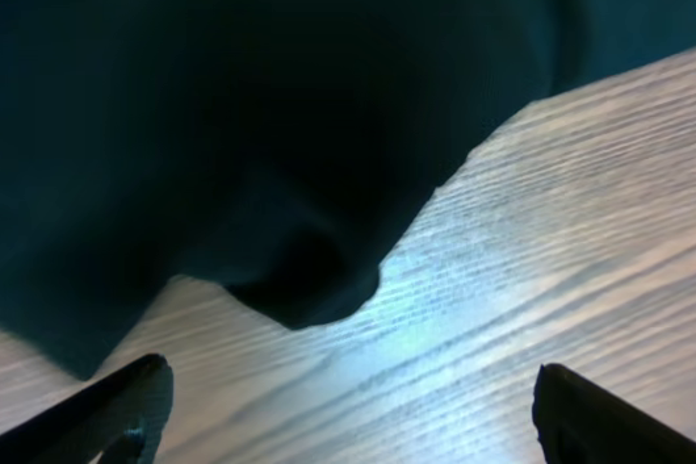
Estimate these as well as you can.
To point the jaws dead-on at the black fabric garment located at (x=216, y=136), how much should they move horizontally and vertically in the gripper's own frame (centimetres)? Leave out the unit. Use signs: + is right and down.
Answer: [-4.3, -4.0]
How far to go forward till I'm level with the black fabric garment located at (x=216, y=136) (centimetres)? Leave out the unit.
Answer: 6.1
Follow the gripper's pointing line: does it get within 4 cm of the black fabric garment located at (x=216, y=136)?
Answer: no
